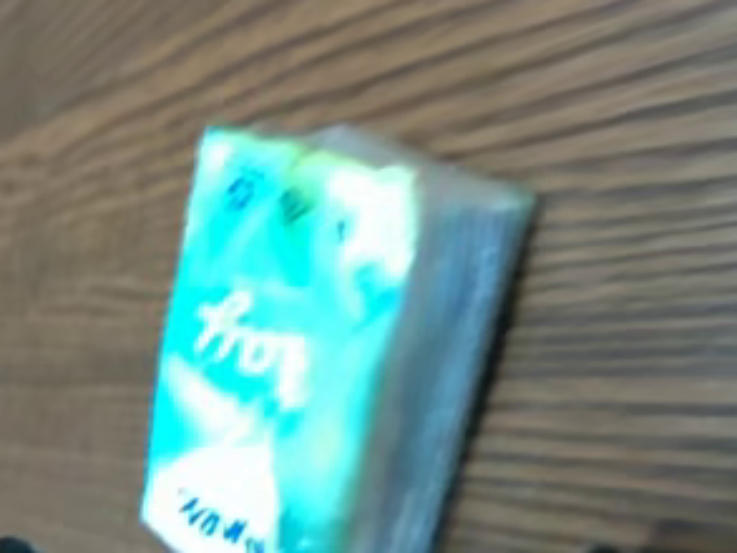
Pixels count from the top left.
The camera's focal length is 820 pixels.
Is the point at 461,413 or is the point at 257,114 the farther one from the camera?
The point at 257,114, by depth.

what is the distance from camera to the point at 109,84 minus the distance to the point at 665,61
Approximately 9.9cm.

I'd like the distance from the camera to the point at 692,212.
I'd say 10.7cm.

how far away is the point at 300,405 from the camera in this shot
The point at 300,405 sits about 11.2cm away.

